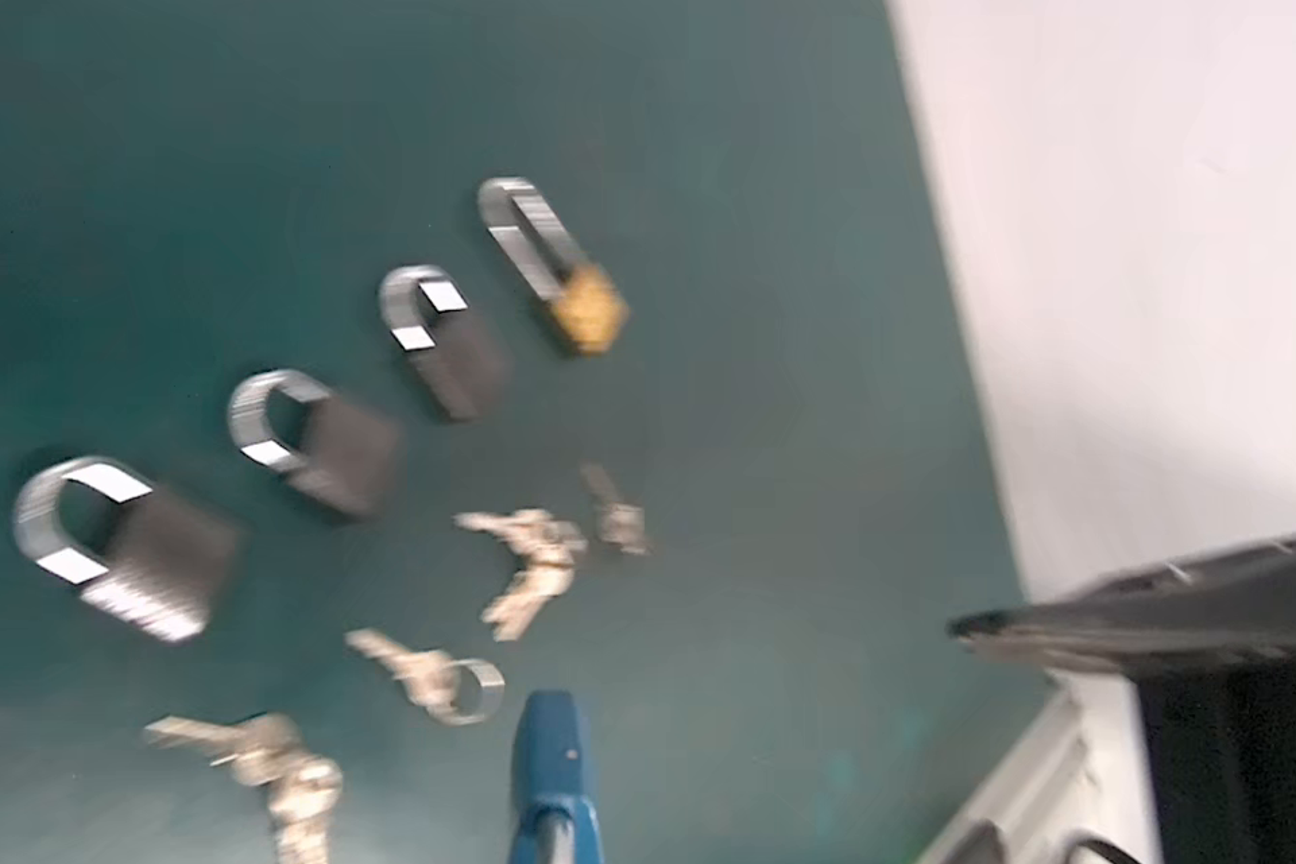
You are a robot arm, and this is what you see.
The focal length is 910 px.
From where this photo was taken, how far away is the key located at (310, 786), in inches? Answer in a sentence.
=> From the lens, the key located at (310, 786) is about 10 inches away.
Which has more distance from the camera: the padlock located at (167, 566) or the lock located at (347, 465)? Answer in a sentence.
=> Of the pair the lock located at (347, 465) and the padlock located at (167, 566), the one farther out is the lock.
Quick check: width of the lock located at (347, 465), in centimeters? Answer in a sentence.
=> For the lock located at (347, 465), the width is 3 centimeters.
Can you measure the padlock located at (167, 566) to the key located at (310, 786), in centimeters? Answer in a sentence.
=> The segment joining the padlock located at (167, 566) and the key located at (310, 786) has a length of 7 centimeters.
